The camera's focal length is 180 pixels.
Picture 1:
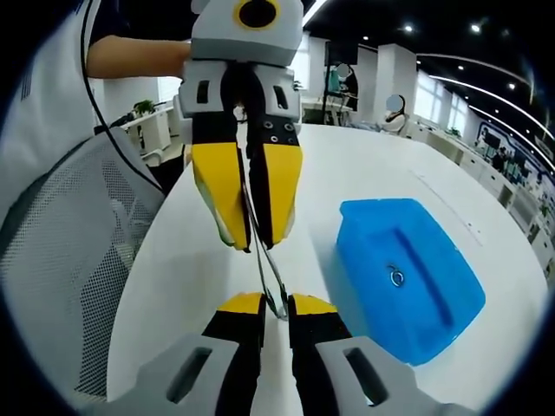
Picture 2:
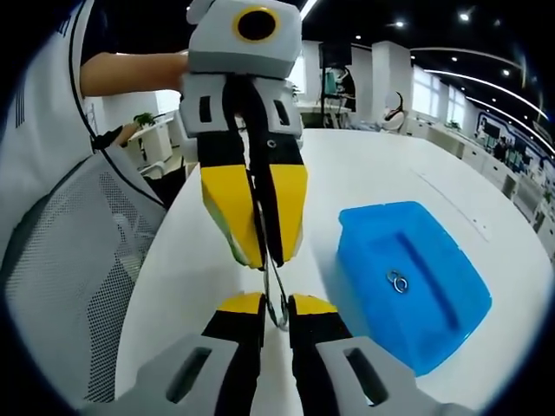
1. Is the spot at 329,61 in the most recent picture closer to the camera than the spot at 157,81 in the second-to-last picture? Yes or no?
Yes.
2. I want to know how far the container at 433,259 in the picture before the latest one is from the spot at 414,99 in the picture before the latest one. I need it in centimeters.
482.0
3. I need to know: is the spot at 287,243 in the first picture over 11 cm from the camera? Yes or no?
Yes.
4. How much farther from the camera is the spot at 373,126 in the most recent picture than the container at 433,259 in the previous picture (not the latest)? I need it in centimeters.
174.0
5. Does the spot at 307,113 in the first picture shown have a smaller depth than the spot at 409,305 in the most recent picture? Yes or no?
No.
